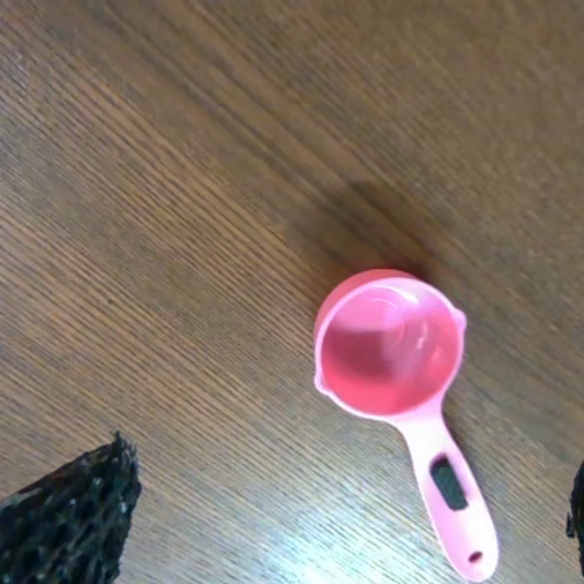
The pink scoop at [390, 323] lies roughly 8.9 cm from the fingertips.
